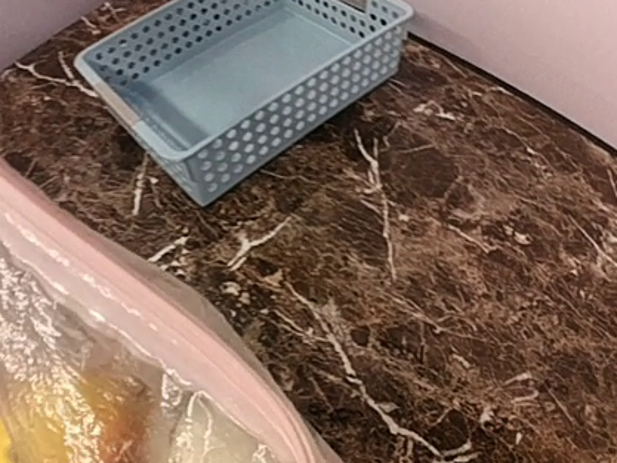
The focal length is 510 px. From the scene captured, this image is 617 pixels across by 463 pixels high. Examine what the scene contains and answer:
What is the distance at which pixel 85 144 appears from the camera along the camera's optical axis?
50.4 centimetres

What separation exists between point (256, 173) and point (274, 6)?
0.871 ft

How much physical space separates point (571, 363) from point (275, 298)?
0.811ft

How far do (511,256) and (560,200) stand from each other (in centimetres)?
8.9

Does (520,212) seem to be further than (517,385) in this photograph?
Yes

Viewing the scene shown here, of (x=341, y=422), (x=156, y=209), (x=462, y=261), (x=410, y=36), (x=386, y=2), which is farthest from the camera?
(x=410, y=36)

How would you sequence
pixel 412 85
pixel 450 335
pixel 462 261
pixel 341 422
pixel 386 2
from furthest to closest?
pixel 412 85 > pixel 386 2 > pixel 462 261 > pixel 450 335 > pixel 341 422

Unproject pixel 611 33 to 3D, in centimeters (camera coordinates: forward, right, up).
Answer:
(41.7, 30.2, 19.8)

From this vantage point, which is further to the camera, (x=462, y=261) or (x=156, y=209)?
(x=156, y=209)

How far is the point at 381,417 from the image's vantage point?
0.348 metres

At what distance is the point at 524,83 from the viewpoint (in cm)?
53.5

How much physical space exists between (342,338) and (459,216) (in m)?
0.155

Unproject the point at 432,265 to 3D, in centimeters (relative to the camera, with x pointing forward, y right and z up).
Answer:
(41.5, 10.4, -2.8)

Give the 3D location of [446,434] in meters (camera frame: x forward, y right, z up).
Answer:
(0.339, 0.100, -0.147)

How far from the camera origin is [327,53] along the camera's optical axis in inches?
21.95

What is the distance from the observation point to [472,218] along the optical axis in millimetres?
439

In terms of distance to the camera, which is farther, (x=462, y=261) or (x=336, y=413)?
(x=462, y=261)

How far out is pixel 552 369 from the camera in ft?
1.182

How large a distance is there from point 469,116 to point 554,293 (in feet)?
0.695

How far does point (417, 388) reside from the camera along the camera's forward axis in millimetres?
359

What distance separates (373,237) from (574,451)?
0.799 feet

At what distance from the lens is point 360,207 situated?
1.472 ft

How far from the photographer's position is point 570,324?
379mm
